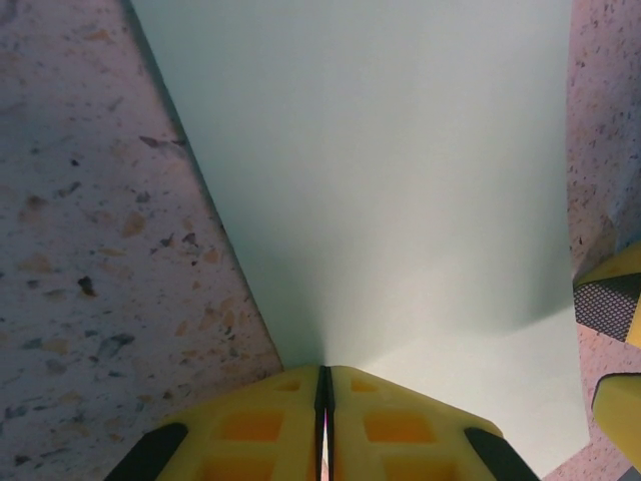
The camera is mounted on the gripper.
Operator: Tell me the distance from the camera to the spot at pixel (210, 198).
Robot: Approx. 2.7 inches.
Operator: Tell me the distance from the camera to the spot at pixel (568, 61).
Robot: Approx. 4.1 inches.
Operator: Tell me the distance from the camera to the spot at pixel (602, 439).
Robot: Approx. 8.2 inches.
Operator: Tell me the distance from the camera to the spot at pixel (163, 177).
Robot: Approx. 2.5 inches.
